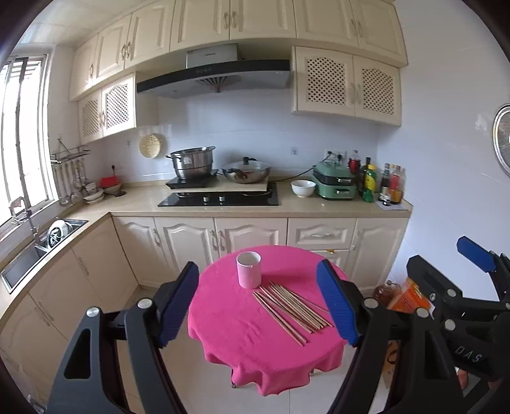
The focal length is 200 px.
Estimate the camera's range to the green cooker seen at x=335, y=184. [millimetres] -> 1076
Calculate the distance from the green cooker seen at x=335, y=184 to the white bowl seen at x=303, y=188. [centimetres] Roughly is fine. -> 19
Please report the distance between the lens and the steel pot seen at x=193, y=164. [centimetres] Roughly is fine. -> 115
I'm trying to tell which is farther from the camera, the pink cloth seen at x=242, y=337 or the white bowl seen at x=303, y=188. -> white bowl
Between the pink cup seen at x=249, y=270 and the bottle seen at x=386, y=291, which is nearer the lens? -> pink cup
